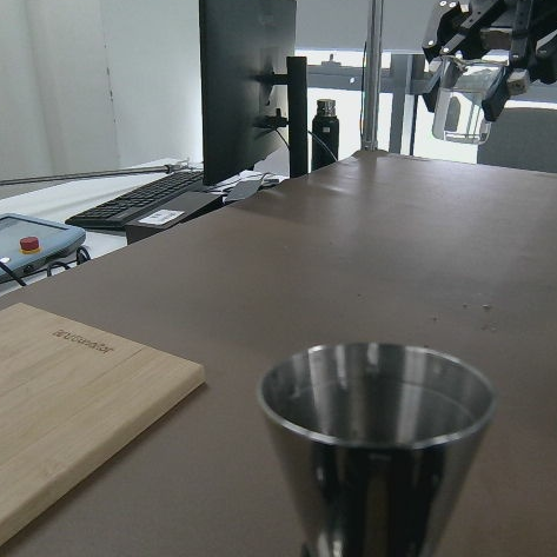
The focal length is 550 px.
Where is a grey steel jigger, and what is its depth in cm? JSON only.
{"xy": [376, 424], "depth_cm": 13.0}
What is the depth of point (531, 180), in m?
1.15
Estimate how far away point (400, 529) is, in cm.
10.6
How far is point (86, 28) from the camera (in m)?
2.15
